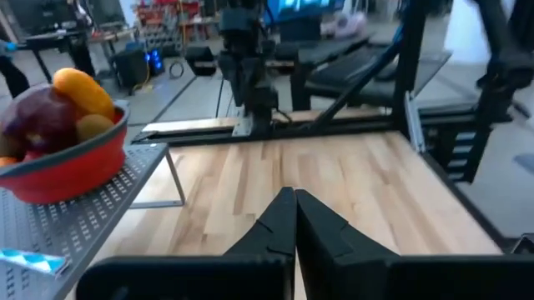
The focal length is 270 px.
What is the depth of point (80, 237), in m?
0.295
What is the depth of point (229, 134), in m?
0.762
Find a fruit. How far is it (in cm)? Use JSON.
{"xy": [75, 83], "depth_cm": 35.0}
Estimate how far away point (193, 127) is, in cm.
85.4
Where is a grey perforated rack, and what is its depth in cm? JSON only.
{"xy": [63, 229], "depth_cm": 30.9}
